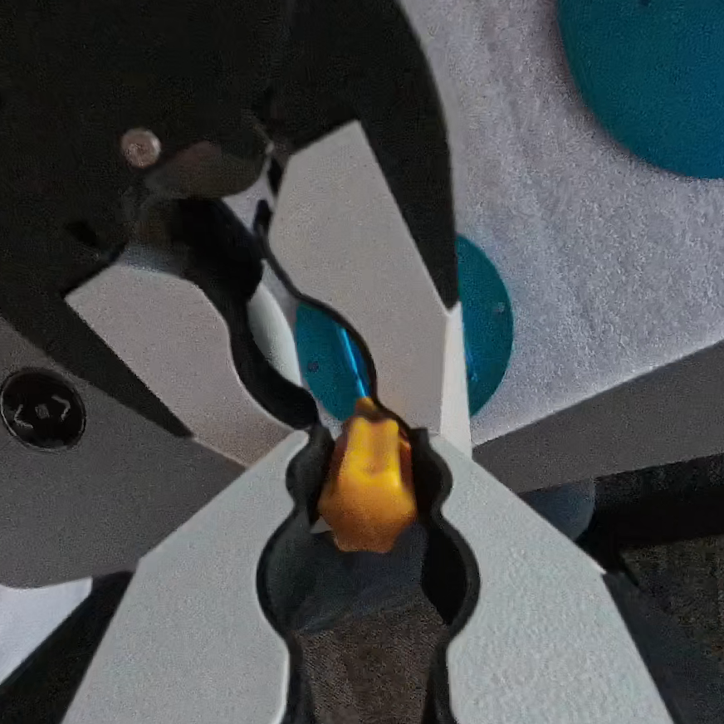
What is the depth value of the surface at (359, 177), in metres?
It's 0.13 metres away.
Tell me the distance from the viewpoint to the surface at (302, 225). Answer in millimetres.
132 millimetres.
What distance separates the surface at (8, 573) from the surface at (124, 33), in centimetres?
Somewhere around 26 centimetres.
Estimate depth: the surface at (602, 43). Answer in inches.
Maybe 9 inches.
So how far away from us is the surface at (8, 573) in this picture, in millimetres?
Roughly 290 millimetres from the viewpoint.
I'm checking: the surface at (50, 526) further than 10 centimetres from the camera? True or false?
true
